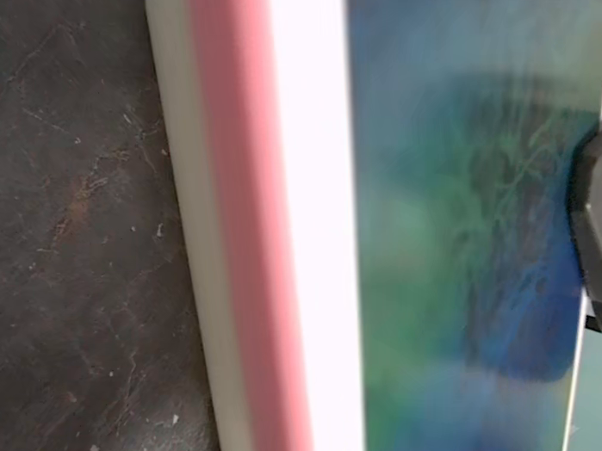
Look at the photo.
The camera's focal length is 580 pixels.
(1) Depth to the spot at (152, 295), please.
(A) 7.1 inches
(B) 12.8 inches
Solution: (B)
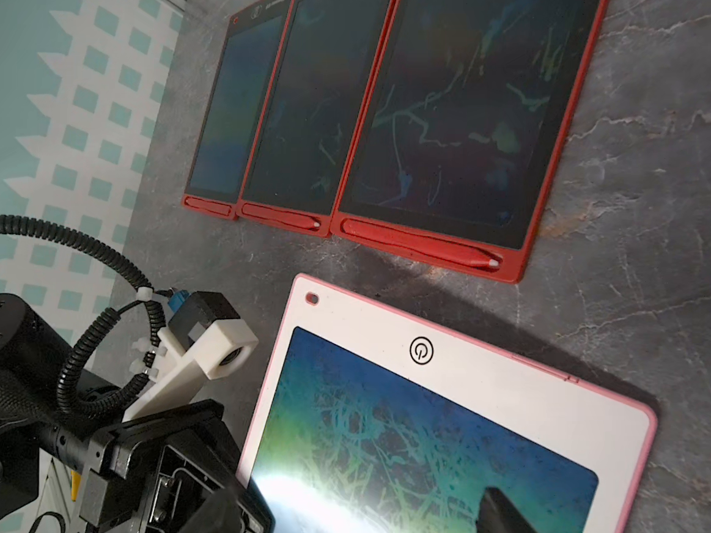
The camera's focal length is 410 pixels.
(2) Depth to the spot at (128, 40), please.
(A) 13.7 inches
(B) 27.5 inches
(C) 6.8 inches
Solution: (B)
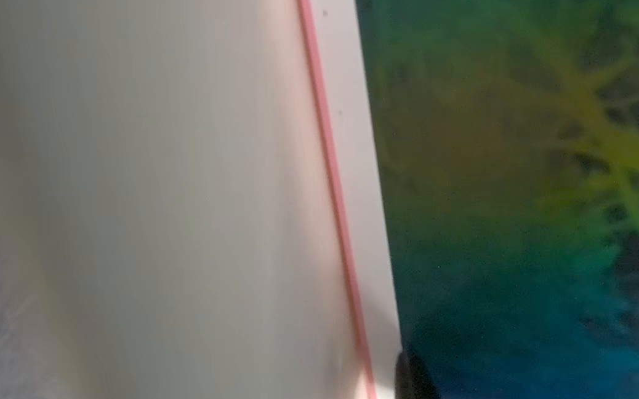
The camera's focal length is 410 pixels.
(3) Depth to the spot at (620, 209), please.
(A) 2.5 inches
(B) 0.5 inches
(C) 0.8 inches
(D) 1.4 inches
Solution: (A)
